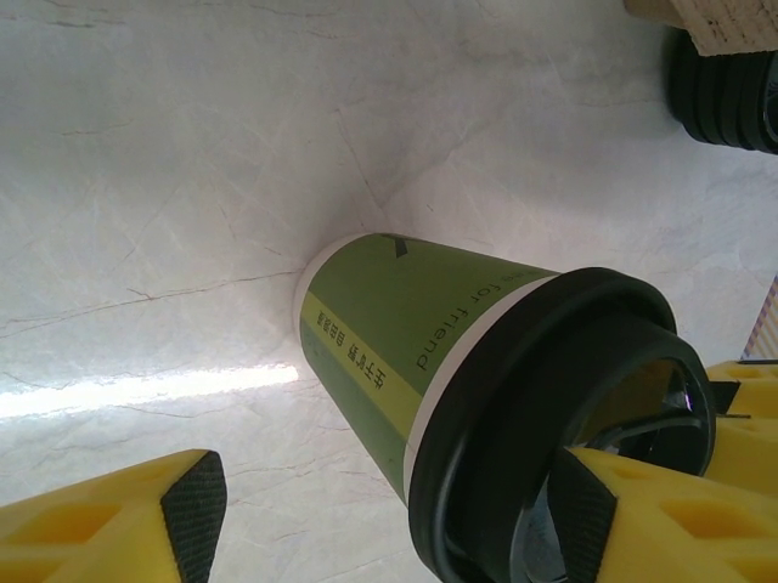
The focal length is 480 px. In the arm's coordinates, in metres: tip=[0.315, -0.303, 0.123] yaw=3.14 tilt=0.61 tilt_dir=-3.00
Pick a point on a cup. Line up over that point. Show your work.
Cup: pixel (389, 328)
Spot straight below the gripper: (220, 306)
Offset right in the picture ≈ 0.024 m
Offset up in the picture ≈ 0.012 m (measured in the arm's xy plane; from this camera angle, the point appears below the landing spot)
Picture right, in the arm's axes = (cos(yaw), sin(yaw)) = (cos(3.14), sin(3.14)) = (-1.000, 0.002)
Picture up, in the arm's axes = (-sin(yaw), cos(yaw)) = (-0.002, -1.000)
Move = offset right * picture right + offset up * picture up = 0.024 * (-1.000, 0.002) + 0.012 * (-0.002, -1.000) = (-0.024, -0.012) m
Goal = tip + move = (0.315, -0.303) + (-0.024, -0.012) = (0.291, -0.315) m
Length of the move = sqrt((-0.024)^2 + (-0.012)^2) = 0.027 m
Already lined up (within 0.02 m)? 0.027 >= 0.02, so no
